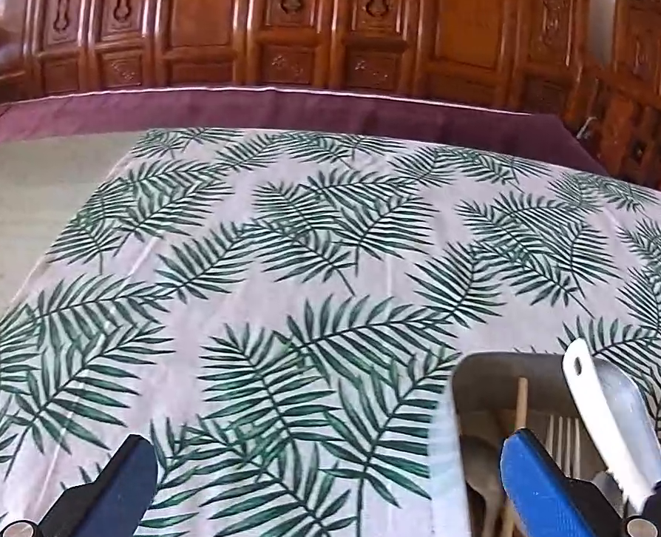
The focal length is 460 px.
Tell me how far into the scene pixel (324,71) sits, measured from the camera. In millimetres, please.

Somewhere near 1116 mm.

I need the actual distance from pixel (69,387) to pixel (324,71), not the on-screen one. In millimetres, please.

Close to 1060 mm.

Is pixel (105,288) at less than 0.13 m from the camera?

Nope.

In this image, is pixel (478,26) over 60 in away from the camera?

Nope.

